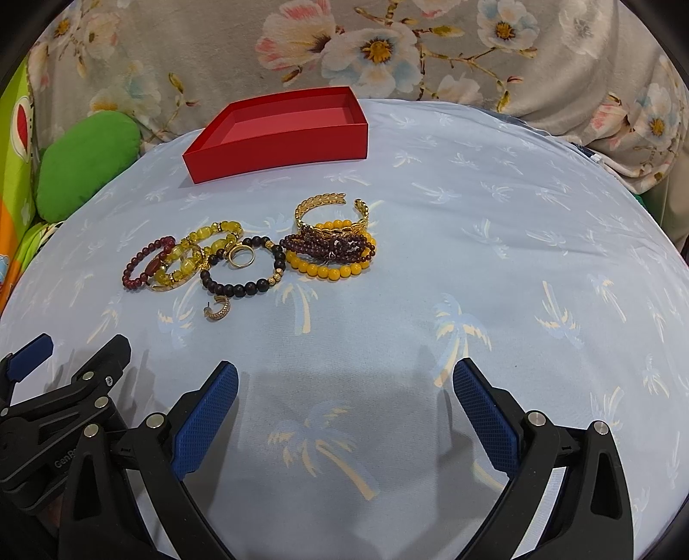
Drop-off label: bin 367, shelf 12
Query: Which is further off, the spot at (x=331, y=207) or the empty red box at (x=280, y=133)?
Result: Probably the empty red box.
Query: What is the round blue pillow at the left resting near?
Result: The pillow is green, not blue; it's near the floral fabric.
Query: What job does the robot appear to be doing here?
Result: Probably sorting or putting away jewellery.
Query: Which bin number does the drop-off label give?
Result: The label gives bin 367.
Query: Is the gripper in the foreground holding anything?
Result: No, the gripper's jaws are open and empty.
